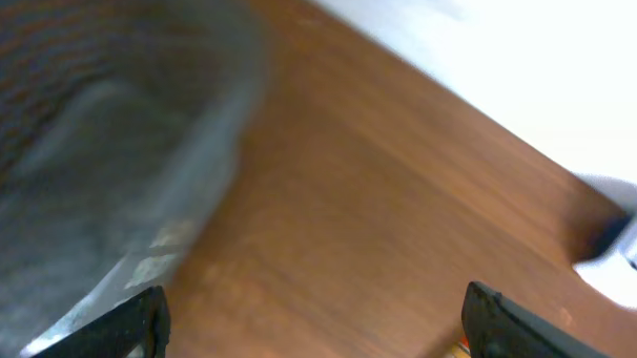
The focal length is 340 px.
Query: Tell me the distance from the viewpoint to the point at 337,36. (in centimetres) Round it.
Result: 57 centimetres
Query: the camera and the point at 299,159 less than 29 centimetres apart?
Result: no
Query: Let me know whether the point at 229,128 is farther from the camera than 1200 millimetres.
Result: no
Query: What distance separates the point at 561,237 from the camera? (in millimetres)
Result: 528 millimetres
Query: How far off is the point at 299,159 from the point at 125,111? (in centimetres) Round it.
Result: 24 centimetres
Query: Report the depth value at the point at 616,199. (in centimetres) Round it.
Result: 53 centimetres
